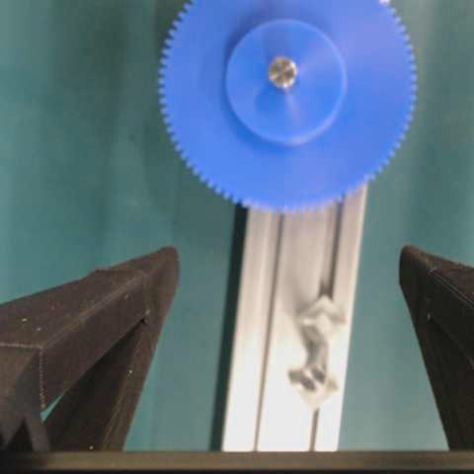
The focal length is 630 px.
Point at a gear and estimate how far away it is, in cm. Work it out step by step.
Location: (287, 163)
Opposite edges: (162, 105), (414, 105)
Span in pixels = 414 - 162 = 252 px
Real span: about 11.2 cm
Distance = focal length * real span / span in pixels = 630 * 11.2 / 252 = 28.0 cm
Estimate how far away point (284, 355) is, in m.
0.31
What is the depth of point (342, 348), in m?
0.31
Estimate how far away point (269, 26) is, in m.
0.26
